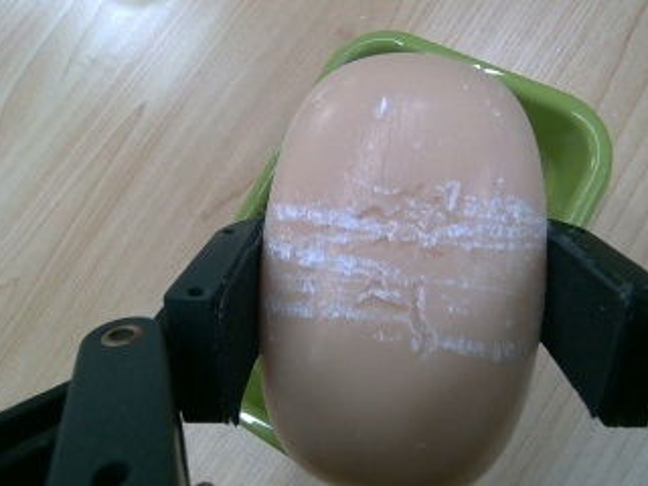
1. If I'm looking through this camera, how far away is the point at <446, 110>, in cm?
Looking through the camera, the point at <446, 110> is about 8.0 cm away.
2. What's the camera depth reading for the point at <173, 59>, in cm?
The depth at the point at <173, 59> is 20.5 cm.
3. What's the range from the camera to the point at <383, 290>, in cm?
As far as I can tell, the point at <383, 290> is 7.6 cm from the camera.
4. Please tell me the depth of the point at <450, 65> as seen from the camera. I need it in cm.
Looking through the camera, the point at <450, 65> is about 8.7 cm away.
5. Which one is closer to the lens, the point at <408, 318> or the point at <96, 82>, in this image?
Of the point at <408, 318> and the point at <96, 82>, the lower depth value goes to the point at <408, 318>.
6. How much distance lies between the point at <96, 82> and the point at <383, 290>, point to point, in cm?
Measured point to point, the point at <96, 82> and the point at <383, 290> are 19.9 cm apart.
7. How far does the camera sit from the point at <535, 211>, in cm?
The point at <535, 211> appears at a camera distance of 7.9 cm.
